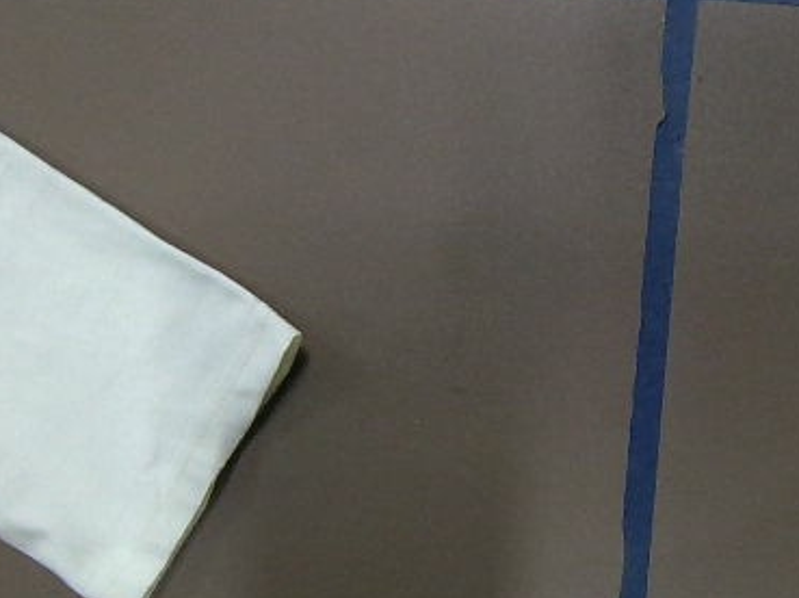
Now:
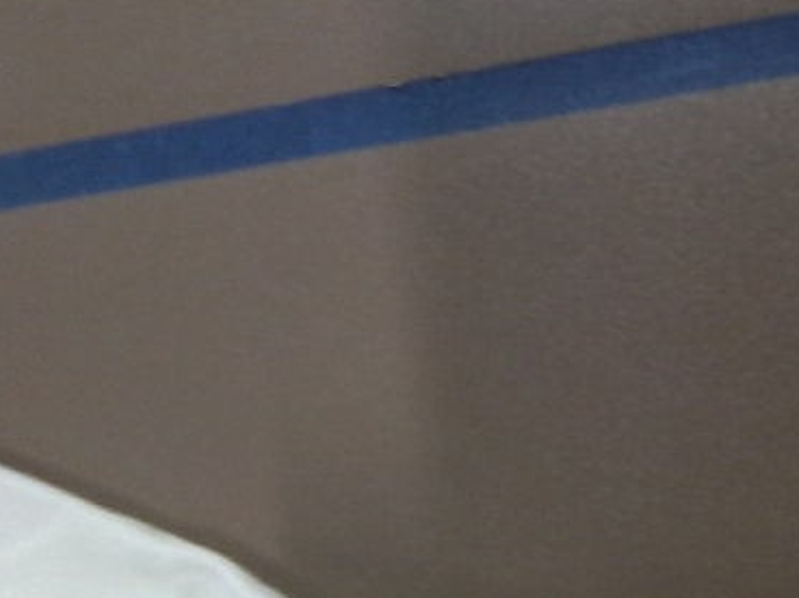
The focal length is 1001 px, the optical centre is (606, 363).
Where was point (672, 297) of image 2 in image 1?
[286, 72]
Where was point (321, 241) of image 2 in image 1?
[116, 4]
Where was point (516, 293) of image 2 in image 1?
[210, 53]
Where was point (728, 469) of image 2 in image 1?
[296, 162]
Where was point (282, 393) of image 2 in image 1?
[81, 78]
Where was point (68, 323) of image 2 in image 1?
out of view
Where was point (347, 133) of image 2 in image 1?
out of view
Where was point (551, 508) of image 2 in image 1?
[206, 164]
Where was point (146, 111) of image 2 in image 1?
out of view
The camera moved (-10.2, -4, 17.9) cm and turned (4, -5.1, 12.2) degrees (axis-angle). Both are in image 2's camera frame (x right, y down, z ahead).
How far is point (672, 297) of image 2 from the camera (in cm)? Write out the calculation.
Match in image 1: (286, 72)
Lens distortion: small
Without the rotation = (286, 72) rotated by (-4, 5.1, -12.2) degrees = (341, 214)
Parallax in x = 341 − 672 = -331 px
Pixels from centre = 341 − 606 = -265 px
Depth = (focal length × move right − pixels from centre × move ahead) / parallax = (1001 × (-10.2) − (-265) × 17.9) / (-331) = (-10210.2 − (-4743.5)) / (-331) = -5466.7 / (-331) = 16.5 cm
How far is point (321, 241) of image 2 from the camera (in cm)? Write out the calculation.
Match in image 1: (116, 4)
Lens distortion: small
Without the rotation = (116, 4) rotated by (-4, 5.1, -12.2) degrees = (176, 188)
Parallax in x = 176 − 321 = -145 px
Pixels from centre = 176 − 606 = -430 px
Depth = (focal length × move right − pixels from centre × move ahead) / parallax = (1001 × (-10.2) − (-430) × 17.9) / (-145) = (-10210.2 − (-7697)) / (-145) = -2513.2 / (-145) = 17.3 cm
